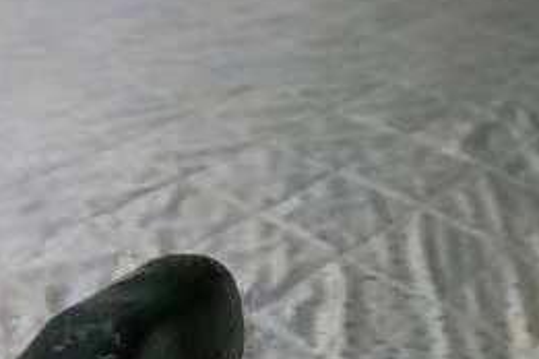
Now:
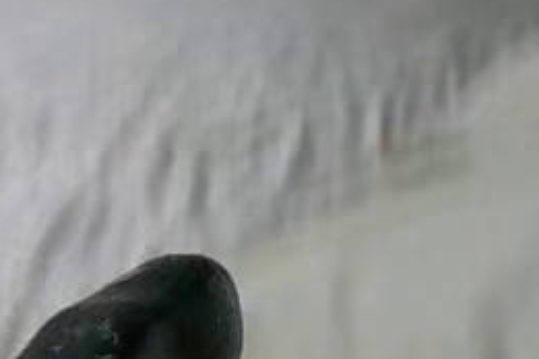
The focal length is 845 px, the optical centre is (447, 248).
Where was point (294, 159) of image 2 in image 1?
[341, 327]
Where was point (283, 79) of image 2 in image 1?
[303, 208]
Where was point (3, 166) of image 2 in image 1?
out of view
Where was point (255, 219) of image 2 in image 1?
out of view
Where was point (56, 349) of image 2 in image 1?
on the gripper
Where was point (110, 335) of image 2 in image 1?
on the gripper
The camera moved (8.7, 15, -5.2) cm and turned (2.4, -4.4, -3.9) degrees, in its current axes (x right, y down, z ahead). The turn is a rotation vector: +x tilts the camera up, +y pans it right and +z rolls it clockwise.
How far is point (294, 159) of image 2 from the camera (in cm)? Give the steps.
Same point in image 1: (341, 327)
Lens distortion: small
Corrected for the turn = (341, 327) rotated by (-2.4, 4.4, 3.9) degrees = (400, 357)
Shift in y = 357 - 159 = 198 px
Pixels from centre = 357 - 248 = 109 px
Depth = (focal length * move down - pixels from centre * move ahead) / shift = (845 * 15 - 109 * (-5.2)) / 198 = (12675 - (-566.8)) / 198 = 13241.8 / 198 = 66.9 cm
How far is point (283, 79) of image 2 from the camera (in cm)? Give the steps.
Same point in image 1: (303, 208)
Lens distortion: small
Corrected for the turn = (303, 208) rotated by (-2.4, 4.4, 3.9) degrees = (371, 236)
Shift in y = 236 - 79 = 157 px
Pixels from centre = 236 - 248 = -12 px
Depth = (focal length * move down - pixels from centre * move ahead) / shift = (845 * 15 - (-12) * (-5.2)) / 157 = (12675 - 62.4) / 157 = 12612.6 / 157 = 80.3 cm
